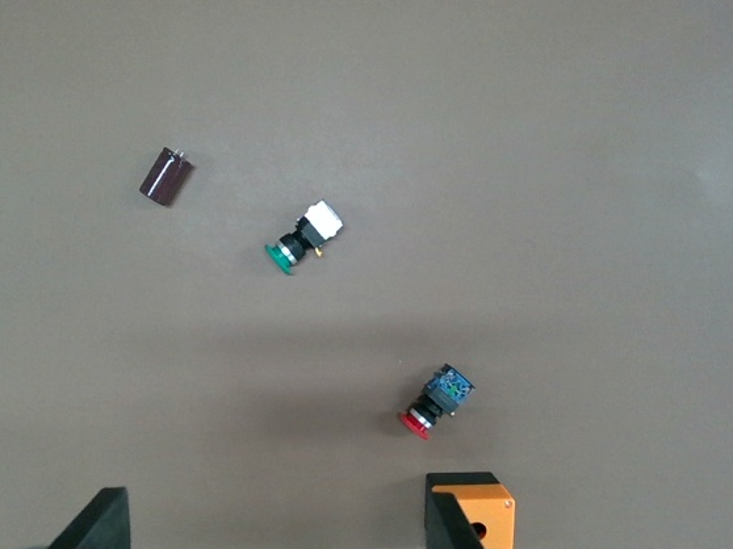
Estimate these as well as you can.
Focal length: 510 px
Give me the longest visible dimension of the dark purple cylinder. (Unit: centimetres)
5.4
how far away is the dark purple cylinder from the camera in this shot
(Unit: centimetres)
49.7
